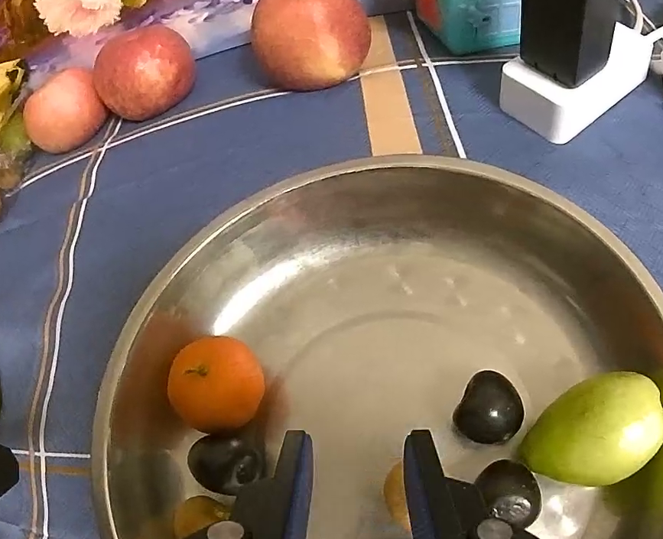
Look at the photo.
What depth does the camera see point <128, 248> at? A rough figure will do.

Around 0.26 metres

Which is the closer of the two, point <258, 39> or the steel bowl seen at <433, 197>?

The steel bowl seen at <433, 197>

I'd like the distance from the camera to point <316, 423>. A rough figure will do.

Around 0.18 metres

